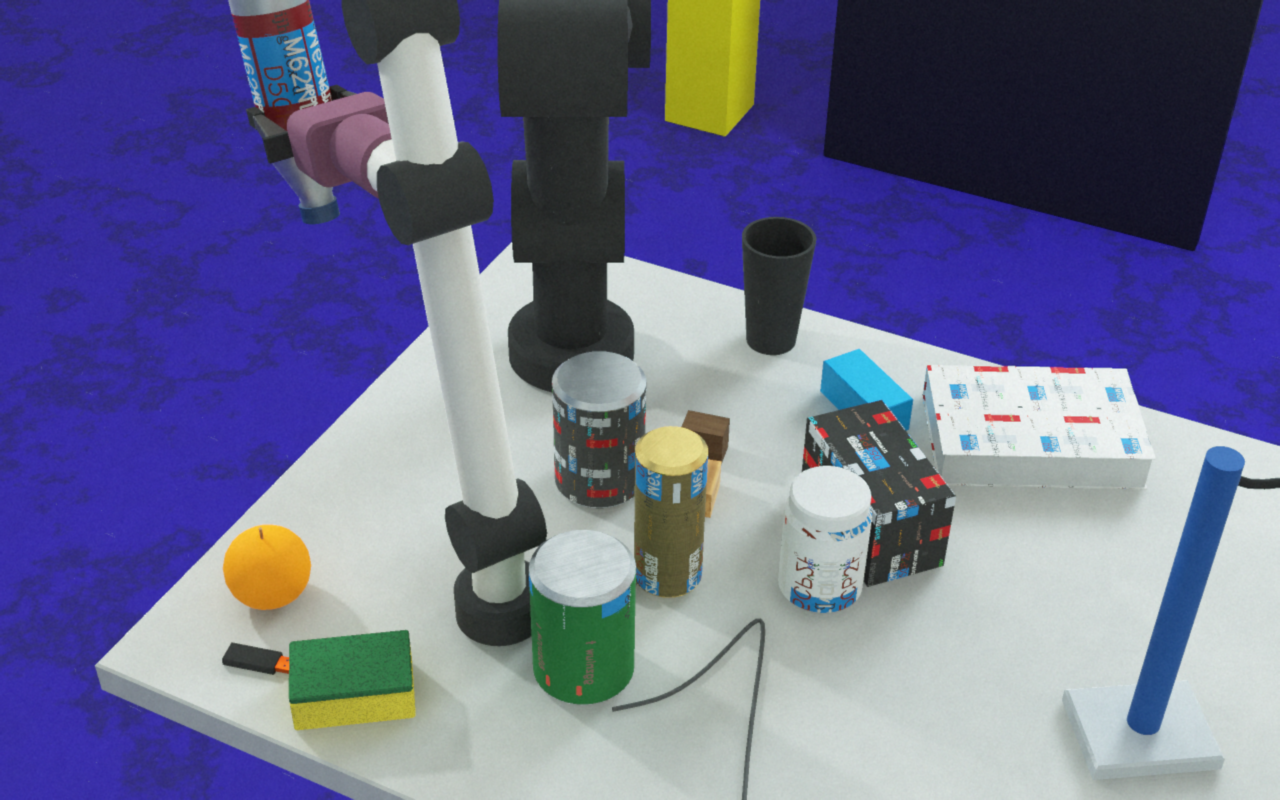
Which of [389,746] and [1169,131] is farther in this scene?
[1169,131]

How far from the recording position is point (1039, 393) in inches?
56.50

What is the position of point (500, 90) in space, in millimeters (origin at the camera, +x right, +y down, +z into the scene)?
(-101, -223, 1216)

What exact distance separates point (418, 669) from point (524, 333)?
36.7cm

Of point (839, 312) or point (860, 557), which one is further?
point (839, 312)

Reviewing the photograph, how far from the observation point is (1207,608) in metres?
1.29

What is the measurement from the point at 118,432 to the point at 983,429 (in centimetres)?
158.8

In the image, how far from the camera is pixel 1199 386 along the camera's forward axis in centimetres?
268.3

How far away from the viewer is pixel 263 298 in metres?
2.83

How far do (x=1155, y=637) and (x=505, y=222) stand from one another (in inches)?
80.38

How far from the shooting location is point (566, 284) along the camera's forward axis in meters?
1.43

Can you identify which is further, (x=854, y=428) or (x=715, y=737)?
(x=854, y=428)

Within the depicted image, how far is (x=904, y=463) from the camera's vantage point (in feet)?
4.27

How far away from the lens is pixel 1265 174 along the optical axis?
10.429ft

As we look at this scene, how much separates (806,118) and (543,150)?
2.09 m

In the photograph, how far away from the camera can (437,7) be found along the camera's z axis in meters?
1.03

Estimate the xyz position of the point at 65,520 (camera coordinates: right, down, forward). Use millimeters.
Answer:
(-822, 172, 2414)
